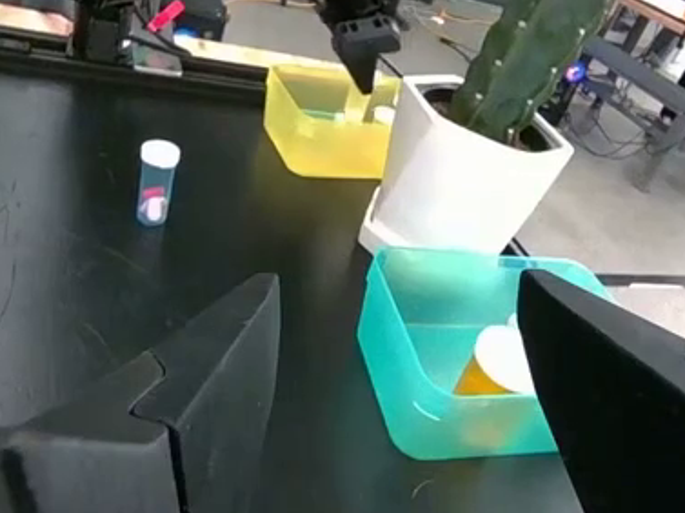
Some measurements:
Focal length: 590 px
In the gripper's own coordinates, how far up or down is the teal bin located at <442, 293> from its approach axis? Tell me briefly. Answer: You'd move 0.157 metres down.
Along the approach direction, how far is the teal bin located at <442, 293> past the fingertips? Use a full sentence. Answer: The gripper's remaining advance to be level with the teal bin located at <442, 293> is 0.282 metres.
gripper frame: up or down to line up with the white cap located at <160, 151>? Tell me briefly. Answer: Go down.
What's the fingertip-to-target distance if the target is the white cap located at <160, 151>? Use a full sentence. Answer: The white cap located at <160, 151> sits 0.352 metres from the gripper's fingertips.
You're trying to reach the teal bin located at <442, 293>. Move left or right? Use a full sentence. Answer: Horizontally, the teal bin located at <442, 293> is offset from the gripper to the right.
